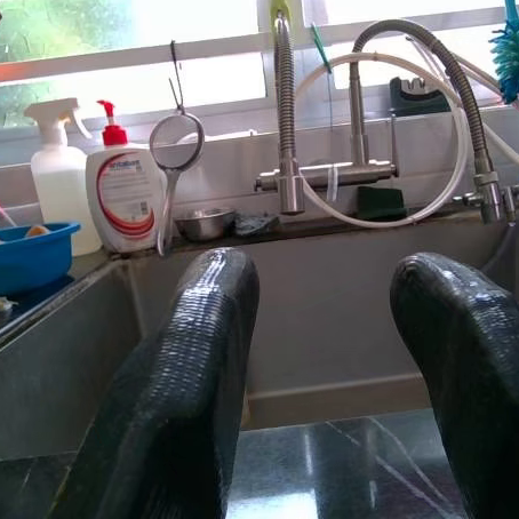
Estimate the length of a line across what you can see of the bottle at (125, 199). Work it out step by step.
Physical size ≈ 15.2 cm
Opposite edges: (125, 130), (125, 252)
Size in the image = 252 - 130 = 122 px
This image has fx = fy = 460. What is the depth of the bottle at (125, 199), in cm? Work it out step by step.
Distance = focal length · physical size / size in the image = 460 · 15.2 / 122 = 57.3 cm
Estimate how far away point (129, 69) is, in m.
0.62
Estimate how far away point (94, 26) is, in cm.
66.7
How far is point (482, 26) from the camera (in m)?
0.61
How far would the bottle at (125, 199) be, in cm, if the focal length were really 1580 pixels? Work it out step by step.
Distance = focal length · physical size / size in the image = 1580 · 15.2 / 122 = 196.9 cm
